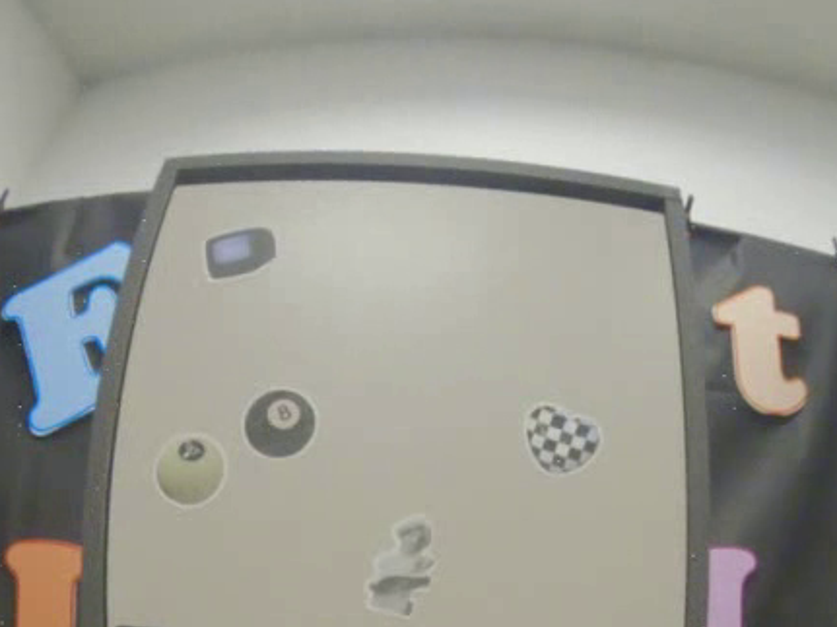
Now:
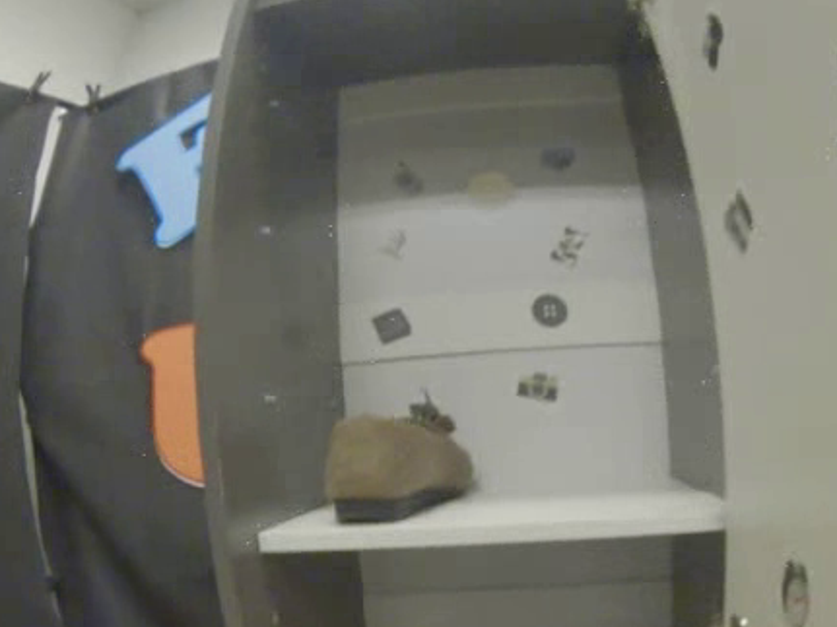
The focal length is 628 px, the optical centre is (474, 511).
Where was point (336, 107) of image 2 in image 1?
hidden
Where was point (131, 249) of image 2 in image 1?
[3, 425]
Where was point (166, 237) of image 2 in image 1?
[40, 423]
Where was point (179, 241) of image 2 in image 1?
[55, 434]
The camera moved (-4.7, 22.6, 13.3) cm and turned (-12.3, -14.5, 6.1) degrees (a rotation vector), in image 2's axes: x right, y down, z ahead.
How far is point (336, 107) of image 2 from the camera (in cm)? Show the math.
In image 1: hidden, so can't triangulate
Depth by eye ~ 60.8 cm
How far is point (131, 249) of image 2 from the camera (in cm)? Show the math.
In image 1: (3, 425)
Lens distortion: too large to triangulate
Depth by eye ~ 90.2 cm
